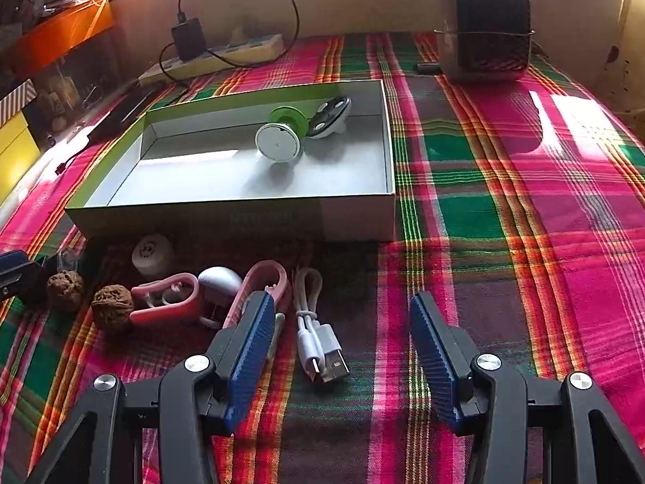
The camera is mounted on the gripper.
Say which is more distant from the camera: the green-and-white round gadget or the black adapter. The black adapter.
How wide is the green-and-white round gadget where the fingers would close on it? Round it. 3 cm.
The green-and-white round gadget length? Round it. 4 cm.
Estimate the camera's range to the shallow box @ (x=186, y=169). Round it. 26 cm.
